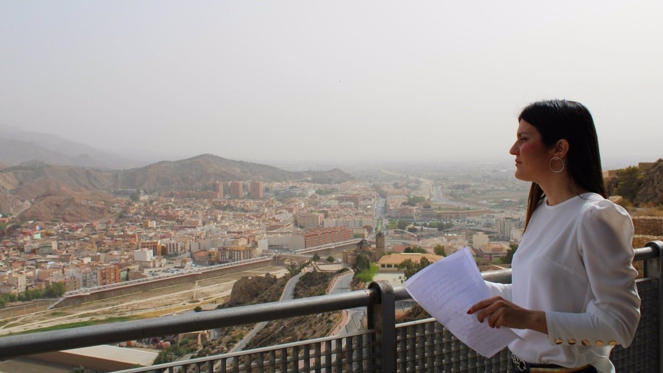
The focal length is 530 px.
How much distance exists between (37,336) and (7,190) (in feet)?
112

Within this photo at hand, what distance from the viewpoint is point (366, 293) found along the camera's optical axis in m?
1.55

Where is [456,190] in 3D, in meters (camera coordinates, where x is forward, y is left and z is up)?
(34.03, -7.98, -0.28)

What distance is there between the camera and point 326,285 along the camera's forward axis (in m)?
11.6

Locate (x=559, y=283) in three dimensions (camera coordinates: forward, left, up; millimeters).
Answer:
(1109, -475, -202)

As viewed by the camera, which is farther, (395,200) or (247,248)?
(395,200)

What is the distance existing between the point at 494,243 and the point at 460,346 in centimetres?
1520

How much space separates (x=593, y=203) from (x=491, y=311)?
304mm

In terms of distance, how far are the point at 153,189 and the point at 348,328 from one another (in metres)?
35.7

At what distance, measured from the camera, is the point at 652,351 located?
2.34 m

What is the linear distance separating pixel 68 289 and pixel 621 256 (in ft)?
65.4

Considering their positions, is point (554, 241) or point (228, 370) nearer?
point (554, 241)

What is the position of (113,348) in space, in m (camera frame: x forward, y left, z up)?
(1.92, 0.78, -0.58)

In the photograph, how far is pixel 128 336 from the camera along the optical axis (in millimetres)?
1226

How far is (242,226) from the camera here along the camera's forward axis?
3023 centimetres

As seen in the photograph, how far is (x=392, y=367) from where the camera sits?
1574 millimetres

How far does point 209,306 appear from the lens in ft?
47.2

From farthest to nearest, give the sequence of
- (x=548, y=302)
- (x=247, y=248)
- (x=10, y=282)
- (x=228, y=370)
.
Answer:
(x=247, y=248) → (x=10, y=282) → (x=228, y=370) → (x=548, y=302)

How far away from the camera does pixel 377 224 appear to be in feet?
88.9

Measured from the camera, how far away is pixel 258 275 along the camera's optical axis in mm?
17031

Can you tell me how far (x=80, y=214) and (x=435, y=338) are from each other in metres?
32.1

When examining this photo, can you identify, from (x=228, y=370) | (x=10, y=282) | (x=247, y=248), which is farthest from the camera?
(x=247, y=248)

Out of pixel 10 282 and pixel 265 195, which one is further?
pixel 265 195
